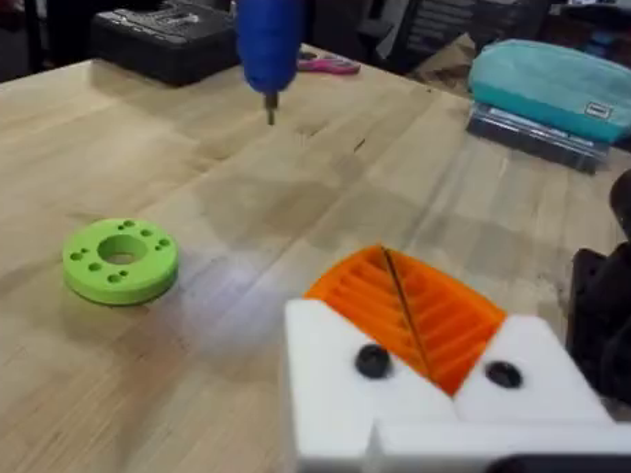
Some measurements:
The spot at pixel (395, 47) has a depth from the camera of 1800 mm.
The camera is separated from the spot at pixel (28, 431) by 271 mm.
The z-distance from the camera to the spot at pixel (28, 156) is 489 mm.
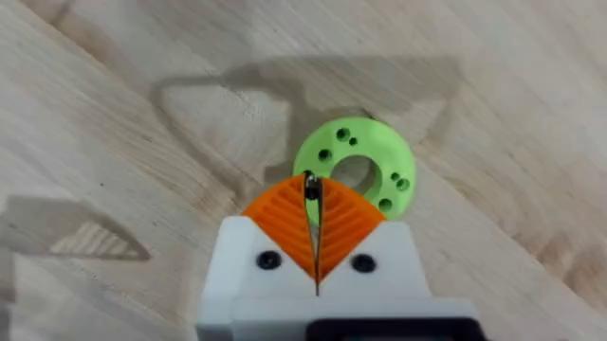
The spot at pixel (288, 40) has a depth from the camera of 239 mm.
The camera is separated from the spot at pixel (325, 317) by 109 mm.
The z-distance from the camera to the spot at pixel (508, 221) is 286 mm.
